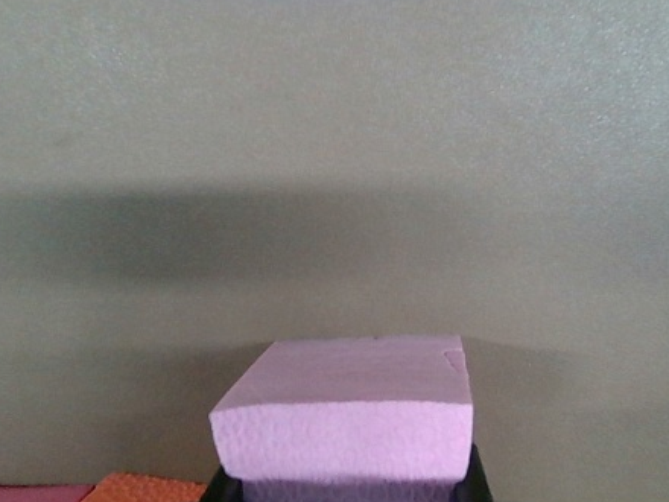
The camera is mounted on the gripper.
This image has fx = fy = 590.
range the spot at pixel (292, 151) to the pink block located at (347, 414): 8.3cm
farther from lens, the spot at pixel (666, 37) or the pink block located at (347, 414): the spot at pixel (666, 37)
distance from camera to the spot at pixel (40, 288): 19.9cm
depth to the spot at pixel (313, 397): 14.0cm
depth of the spot at pixel (645, 323): 17.6cm
depth of the spot at pixel (406, 454): 13.3cm
